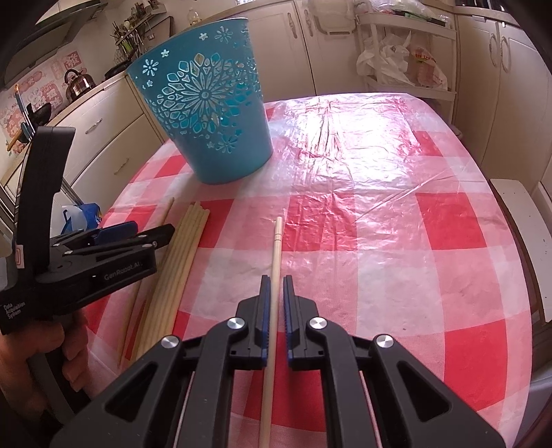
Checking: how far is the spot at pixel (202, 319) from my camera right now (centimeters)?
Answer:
That's 13.1 centimeters.
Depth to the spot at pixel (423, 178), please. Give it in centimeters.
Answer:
15.7 centimeters from the camera.
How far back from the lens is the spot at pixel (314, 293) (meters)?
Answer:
I'd estimate 0.125 meters.
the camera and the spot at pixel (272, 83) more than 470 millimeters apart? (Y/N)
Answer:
Y.
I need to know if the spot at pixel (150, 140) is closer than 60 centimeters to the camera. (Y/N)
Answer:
N.
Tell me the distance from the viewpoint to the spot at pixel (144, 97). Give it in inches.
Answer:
It's roughly 5.4 inches from the lens.
